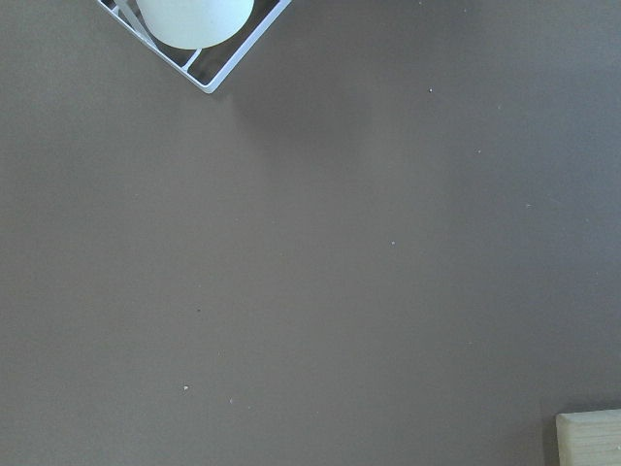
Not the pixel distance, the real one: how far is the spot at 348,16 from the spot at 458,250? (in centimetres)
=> 21.9 cm.
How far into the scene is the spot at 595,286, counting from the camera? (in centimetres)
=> 36.9 cm.
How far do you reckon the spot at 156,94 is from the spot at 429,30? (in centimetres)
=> 23.7 cm.
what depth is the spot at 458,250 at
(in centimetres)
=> 37.1 cm.
